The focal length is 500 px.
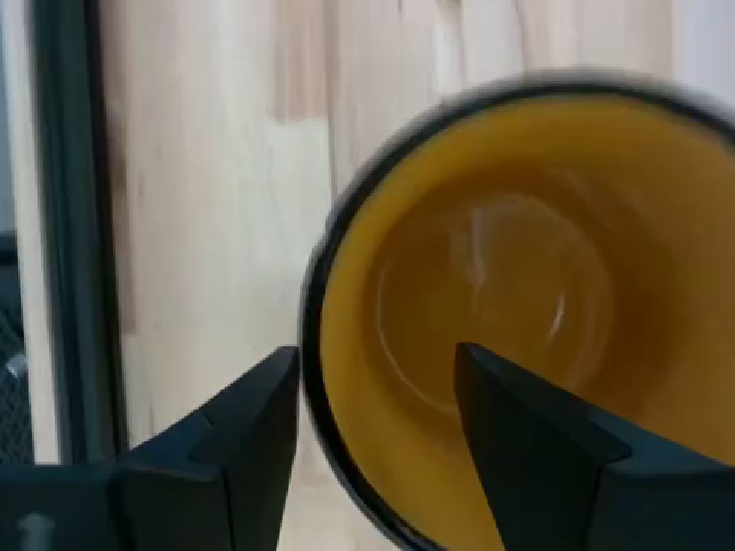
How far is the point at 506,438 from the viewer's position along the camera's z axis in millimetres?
83

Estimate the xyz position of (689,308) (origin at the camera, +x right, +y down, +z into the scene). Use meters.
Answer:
(0.089, 0.009, 0.143)

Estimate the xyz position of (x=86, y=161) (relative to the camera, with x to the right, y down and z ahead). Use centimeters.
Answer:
(-11.3, -4.6, 19.1)

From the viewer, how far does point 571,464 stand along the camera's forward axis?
6.5cm

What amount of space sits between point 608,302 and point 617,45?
96 millimetres

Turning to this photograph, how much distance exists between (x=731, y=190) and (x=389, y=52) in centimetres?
12.6

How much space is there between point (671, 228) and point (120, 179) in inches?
7.74

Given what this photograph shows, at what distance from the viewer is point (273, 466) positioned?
0.256 ft

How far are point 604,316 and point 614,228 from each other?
1.41 inches

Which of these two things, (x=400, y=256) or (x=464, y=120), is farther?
(x=400, y=256)

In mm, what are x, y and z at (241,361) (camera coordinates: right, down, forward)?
(-53, 36, 203)

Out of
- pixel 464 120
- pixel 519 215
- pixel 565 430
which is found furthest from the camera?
pixel 519 215

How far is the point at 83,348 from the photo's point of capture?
194mm

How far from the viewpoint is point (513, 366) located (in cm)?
9.5

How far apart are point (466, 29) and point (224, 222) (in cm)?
12.0

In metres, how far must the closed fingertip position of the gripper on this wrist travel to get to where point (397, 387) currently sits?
0.077

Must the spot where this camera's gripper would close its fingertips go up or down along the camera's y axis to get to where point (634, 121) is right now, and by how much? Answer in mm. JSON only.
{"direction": "up", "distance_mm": 53}

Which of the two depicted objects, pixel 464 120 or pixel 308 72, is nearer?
pixel 464 120

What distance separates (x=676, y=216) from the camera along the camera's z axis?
0.134 m

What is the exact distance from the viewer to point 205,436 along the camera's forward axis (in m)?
0.064

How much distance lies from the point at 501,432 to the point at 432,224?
10.8 centimetres

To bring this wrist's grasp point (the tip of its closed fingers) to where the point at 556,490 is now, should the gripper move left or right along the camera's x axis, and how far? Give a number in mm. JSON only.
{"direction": "right", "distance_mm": 24}

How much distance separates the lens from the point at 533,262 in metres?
0.186

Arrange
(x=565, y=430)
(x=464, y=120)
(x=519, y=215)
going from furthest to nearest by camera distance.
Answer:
(x=519, y=215), (x=464, y=120), (x=565, y=430)

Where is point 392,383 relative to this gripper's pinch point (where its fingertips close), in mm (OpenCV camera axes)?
(7, 19, 73)

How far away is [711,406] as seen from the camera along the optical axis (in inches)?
5.23

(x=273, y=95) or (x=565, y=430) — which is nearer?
(x=565, y=430)
